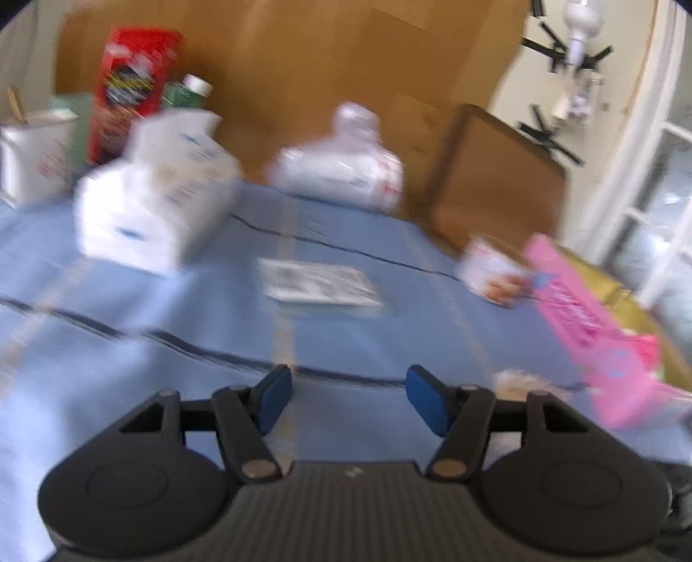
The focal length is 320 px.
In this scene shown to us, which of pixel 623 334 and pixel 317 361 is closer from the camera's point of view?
pixel 317 361

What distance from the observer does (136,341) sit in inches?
5.32

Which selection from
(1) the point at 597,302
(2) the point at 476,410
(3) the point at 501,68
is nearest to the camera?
(2) the point at 476,410

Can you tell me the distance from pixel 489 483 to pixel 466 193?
53.4cm

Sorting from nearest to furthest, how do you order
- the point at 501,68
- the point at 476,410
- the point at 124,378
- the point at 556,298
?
the point at 476,410 < the point at 124,378 < the point at 556,298 < the point at 501,68

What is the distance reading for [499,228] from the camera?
21.86 inches

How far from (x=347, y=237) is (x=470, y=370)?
19.0cm

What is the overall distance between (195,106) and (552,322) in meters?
0.508

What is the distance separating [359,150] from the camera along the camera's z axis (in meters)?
0.400

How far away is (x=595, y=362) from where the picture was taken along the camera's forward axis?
265 mm

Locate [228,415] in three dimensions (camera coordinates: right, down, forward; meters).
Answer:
(-0.033, 0.032, 0.077)

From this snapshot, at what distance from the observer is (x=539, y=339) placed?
0.301m

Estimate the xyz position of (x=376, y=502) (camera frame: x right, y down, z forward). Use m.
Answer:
(0.004, 0.038, 0.049)

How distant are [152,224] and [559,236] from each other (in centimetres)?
75.1

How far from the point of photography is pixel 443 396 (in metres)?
0.098

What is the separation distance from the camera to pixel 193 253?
0.209 metres

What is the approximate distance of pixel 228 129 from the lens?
16.28 inches

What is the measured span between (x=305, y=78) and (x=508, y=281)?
1.298 feet

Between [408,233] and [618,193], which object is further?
[618,193]

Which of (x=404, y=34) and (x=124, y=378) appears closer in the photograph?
(x=124, y=378)

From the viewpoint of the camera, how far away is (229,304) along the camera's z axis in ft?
0.615

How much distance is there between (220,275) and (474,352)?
19.9cm

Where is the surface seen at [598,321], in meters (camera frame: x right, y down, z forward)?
(0.268, 0.030, 0.275)
